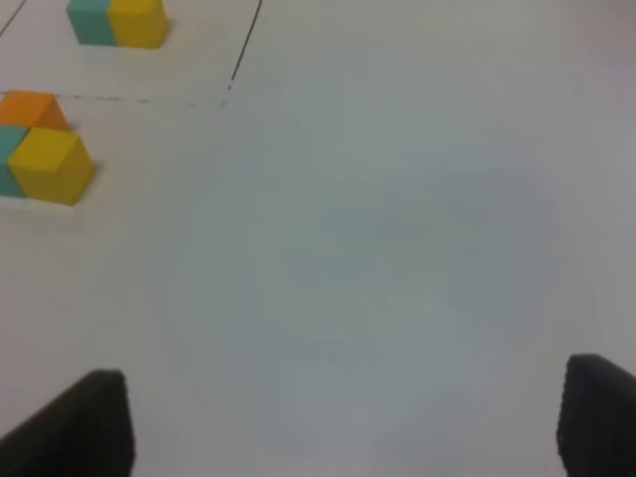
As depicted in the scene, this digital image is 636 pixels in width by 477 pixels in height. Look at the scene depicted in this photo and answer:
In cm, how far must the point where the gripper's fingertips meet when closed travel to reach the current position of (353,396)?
23.3

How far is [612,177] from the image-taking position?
0.45 meters

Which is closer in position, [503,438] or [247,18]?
[503,438]

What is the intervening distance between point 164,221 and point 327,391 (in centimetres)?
17.4

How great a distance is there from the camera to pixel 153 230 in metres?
0.42

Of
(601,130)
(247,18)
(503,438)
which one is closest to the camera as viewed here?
(503,438)

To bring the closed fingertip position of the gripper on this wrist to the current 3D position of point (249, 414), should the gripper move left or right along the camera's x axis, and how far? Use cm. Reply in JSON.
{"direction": "left", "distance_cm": 4.2}

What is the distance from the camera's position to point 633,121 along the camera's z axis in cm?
48.4

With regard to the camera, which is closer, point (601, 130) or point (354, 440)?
point (354, 440)

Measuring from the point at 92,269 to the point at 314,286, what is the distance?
14.9 cm

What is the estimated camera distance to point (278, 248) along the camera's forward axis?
41.2cm

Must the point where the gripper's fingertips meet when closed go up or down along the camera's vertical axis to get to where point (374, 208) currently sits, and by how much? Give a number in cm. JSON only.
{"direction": "up", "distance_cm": 5.5}

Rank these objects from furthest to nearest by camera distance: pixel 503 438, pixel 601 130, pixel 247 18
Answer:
pixel 247 18
pixel 601 130
pixel 503 438

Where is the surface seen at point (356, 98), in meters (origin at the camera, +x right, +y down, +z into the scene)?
(0.034, -0.122, 0.509)

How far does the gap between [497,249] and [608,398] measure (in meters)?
0.32

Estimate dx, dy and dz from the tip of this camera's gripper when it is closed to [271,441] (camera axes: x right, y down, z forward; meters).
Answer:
(-0.029, 0.078, 0.209)

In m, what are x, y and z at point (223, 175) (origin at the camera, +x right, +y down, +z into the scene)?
(-0.071, -0.051, 0.457)

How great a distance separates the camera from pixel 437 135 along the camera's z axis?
0.48m

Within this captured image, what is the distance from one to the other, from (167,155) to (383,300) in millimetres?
210

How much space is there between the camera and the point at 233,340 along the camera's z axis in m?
0.37

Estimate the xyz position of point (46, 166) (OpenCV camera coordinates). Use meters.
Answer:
(-0.184, -0.052, 0.413)

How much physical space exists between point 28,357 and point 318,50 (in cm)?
35.6

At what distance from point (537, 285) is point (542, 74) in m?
0.23

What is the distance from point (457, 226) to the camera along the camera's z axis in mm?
421

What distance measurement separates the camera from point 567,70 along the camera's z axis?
0.53 metres

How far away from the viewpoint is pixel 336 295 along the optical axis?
1.270 feet
